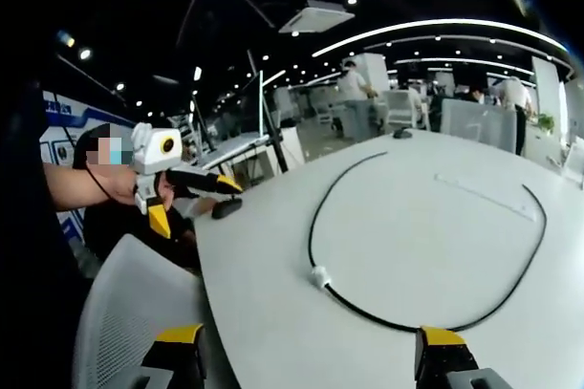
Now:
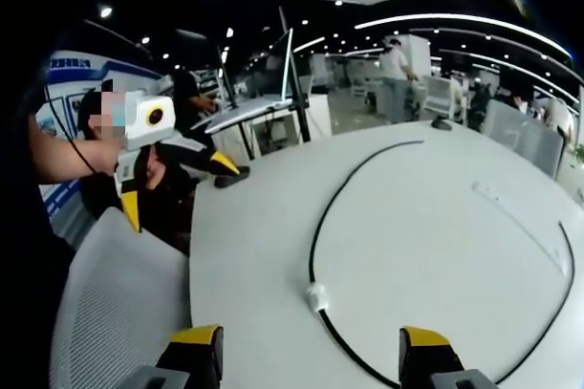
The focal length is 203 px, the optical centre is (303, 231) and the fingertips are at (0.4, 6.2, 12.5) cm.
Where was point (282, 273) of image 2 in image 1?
[287, 267]
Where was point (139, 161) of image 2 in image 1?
[155, 184]
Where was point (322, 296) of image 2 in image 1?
[324, 274]
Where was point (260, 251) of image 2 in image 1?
[265, 256]
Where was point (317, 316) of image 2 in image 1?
[324, 291]
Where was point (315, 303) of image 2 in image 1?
[321, 281]
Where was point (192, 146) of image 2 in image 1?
[199, 172]
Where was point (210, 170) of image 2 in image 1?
[218, 190]
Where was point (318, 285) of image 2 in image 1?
[319, 267]
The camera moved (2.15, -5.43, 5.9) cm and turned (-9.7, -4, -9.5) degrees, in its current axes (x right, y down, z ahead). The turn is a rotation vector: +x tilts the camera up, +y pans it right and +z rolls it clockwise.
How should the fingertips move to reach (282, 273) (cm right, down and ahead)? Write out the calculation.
Same point in image 1: (287, 267)
Lens distortion: small
Corrected for the turn = (287, 267) rotated by (9.7, 4, 9.5) degrees = (299, 230)
Parallax in y = 230 − 273 = -43 px
Pixels from centre = 230 − 231 = -1 px
Depth = (focal length × move down − pixels from centre × move ahead) ÷ parallax = (203 × (-5.43) − (-1) × 5.9) ÷ (-43) = (-1102.29 − (-5.9)) ÷ (-43) = -1096.39 ÷ (-43) = 25.5 cm
Right of the camera = (x − centre x) × depth ÷ focal length = (282 − 303) × 25.5 ÷ 203 = -2.6 cm
Down from the camera = (y − centre y) × depth ÷ focal length = (273 − 231) × 25.5 ÷ 203 = 5.3 cm
Offset = (right, down, depth) − fingertips = (-2.6, 5.3, 25.5) − (0.4, 6.2, 12.5) = (-3.0, -0.9, 13.0) cm
If I closed now, would that point be between the fingertips? no
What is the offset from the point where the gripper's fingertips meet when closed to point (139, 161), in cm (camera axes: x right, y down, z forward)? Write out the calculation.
Same point in image 1: (155, 184)
Lens distortion: too large to triangulate
Estimated depth ≈ 18.0 cm
Right of the camera ≈ -20.8 cm
Down from the camera ≈ -9.0 cm
Offset = (right, down, depth) − fingertips = (-20.8, -9.0, 18.0) − (0.4, 6.2, 12.5) = (-21.2, -15.2, 5.5) cm
If I closed now, would that point be between the fingertips? no
